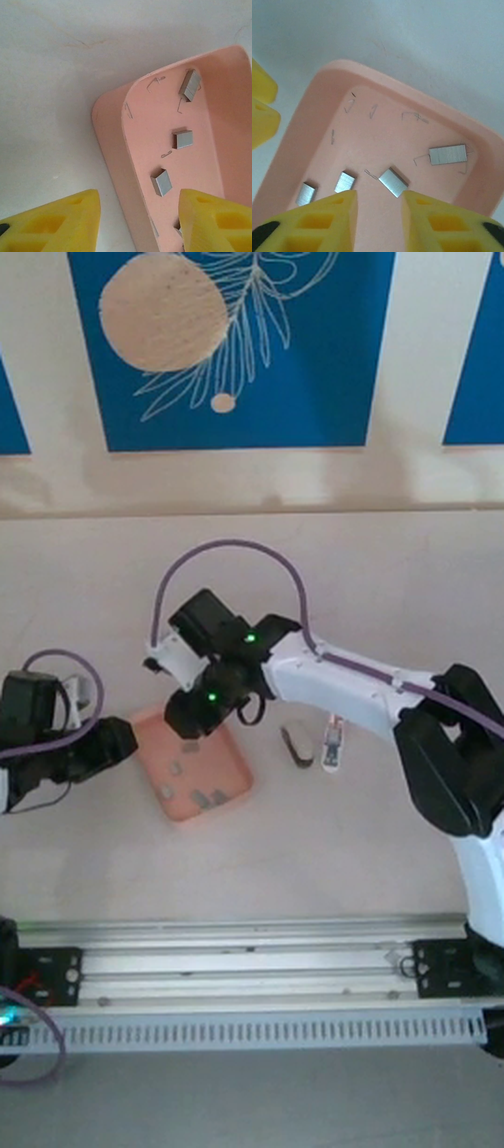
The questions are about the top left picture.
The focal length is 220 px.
[request] Work out how far the gripper fingertips are from the tray located at (235,125).
[reply] about 5.4 inches
